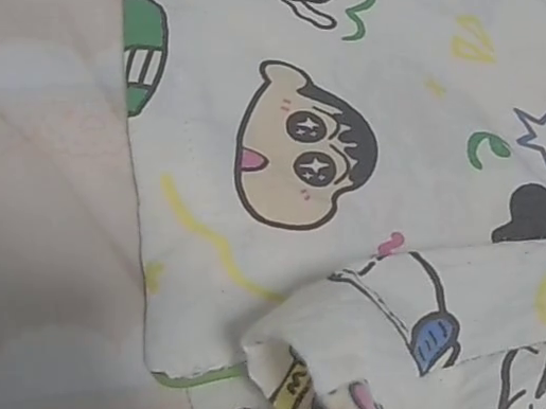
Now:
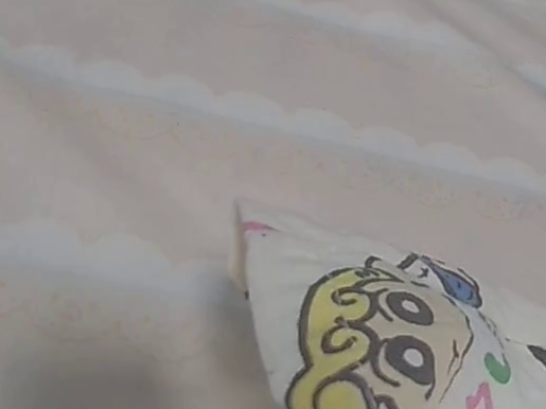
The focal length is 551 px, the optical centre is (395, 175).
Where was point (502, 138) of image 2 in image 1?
out of view
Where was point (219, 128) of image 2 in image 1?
out of view
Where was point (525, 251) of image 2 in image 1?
out of view
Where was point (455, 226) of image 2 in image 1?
out of view
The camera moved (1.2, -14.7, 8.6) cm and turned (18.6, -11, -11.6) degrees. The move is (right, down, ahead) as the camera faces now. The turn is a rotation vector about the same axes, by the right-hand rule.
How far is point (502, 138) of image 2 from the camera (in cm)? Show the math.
Match in image 1: out of view, so can't triangulate
Estimated depth: about 25.1 cm
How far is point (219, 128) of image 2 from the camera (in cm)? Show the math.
Match in image 1: out of view, so can't triangulate
Estimated depth: about 20.3 cm
